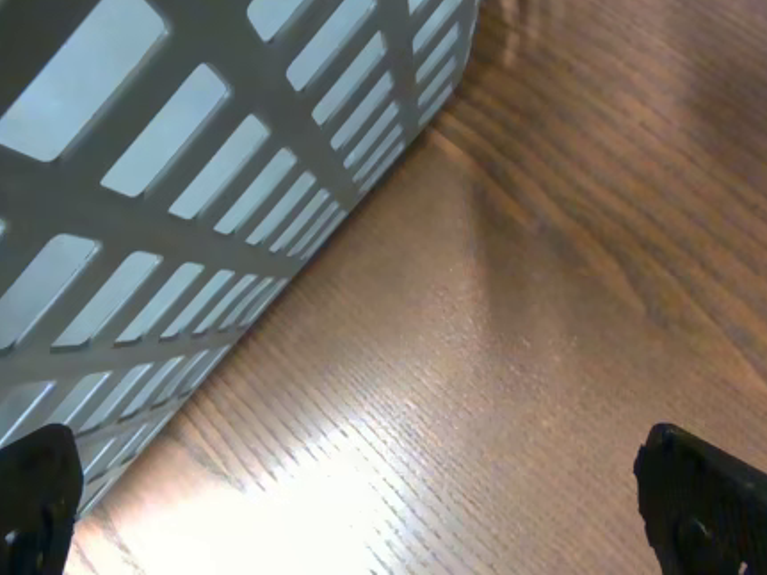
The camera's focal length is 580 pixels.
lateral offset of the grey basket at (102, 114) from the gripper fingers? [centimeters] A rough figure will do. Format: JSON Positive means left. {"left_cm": 4}
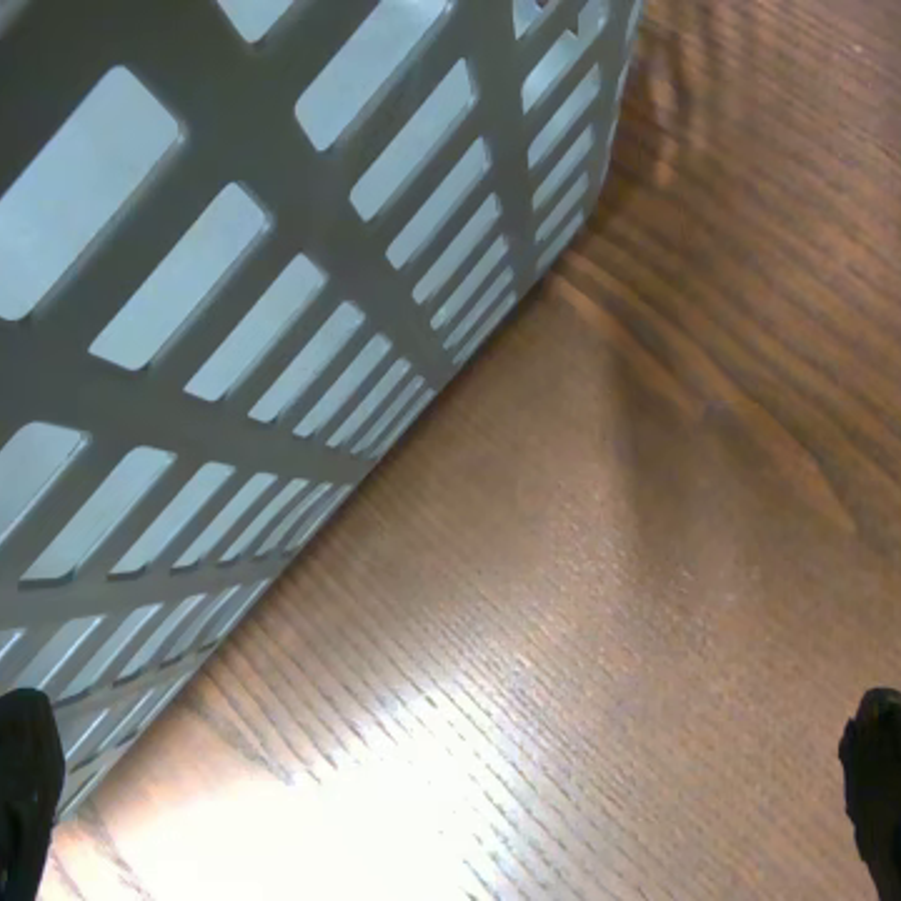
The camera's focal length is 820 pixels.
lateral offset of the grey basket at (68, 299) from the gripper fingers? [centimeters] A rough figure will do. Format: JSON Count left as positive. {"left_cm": 4}
